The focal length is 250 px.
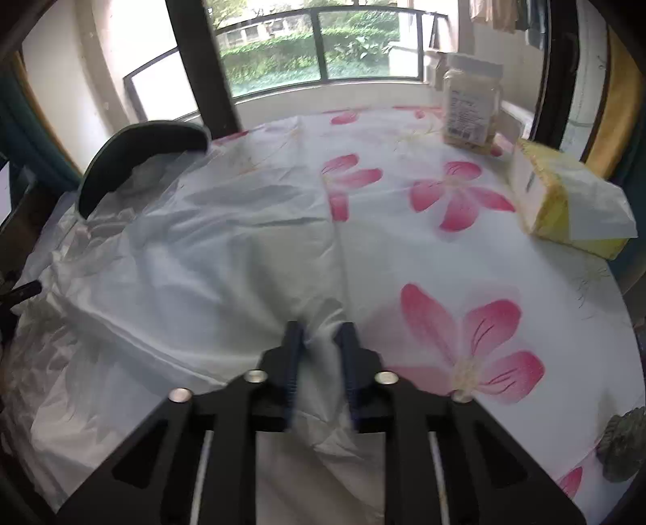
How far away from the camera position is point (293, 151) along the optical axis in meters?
0.270

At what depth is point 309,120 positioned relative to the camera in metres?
0.324

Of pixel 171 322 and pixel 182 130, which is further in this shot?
pixel 182 130

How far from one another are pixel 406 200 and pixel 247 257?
12.8 centimetres

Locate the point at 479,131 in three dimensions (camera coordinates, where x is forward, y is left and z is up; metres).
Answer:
(0.198, -0.169, 0.148)

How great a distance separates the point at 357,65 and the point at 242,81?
0.827 meters

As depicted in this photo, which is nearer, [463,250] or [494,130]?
[463,250]

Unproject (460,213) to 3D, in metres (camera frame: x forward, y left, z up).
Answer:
(0.168, -0.107, 0.043)

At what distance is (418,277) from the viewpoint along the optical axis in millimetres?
143

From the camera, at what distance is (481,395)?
3.71 inches

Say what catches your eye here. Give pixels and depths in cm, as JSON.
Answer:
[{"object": "table", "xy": [464, 263], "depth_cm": 14.3}]

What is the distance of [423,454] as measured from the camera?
0.047m

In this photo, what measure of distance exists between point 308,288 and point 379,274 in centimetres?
4.4

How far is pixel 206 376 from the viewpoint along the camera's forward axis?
11.8 cm

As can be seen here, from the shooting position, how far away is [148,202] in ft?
0.839

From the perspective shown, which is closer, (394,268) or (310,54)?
(394,268)

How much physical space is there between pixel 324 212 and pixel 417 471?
0.172m

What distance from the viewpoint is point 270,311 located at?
0.453 feet
